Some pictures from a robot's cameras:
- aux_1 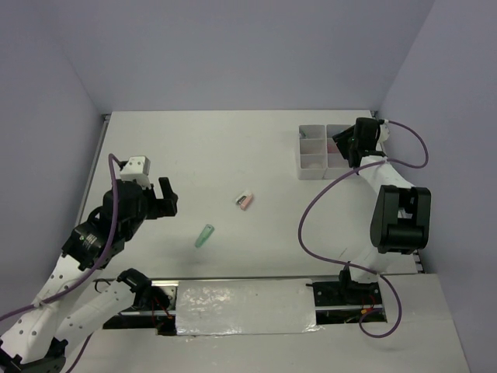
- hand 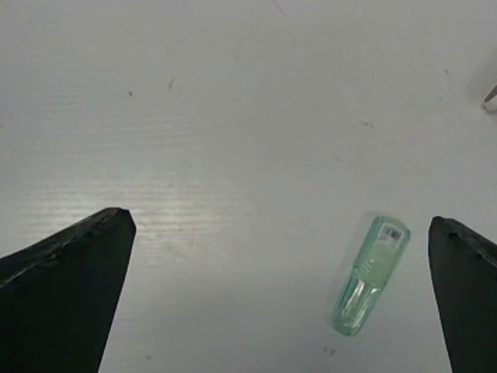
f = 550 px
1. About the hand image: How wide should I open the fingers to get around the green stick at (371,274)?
25 millimetres
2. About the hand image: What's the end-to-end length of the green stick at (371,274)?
86 millimetres
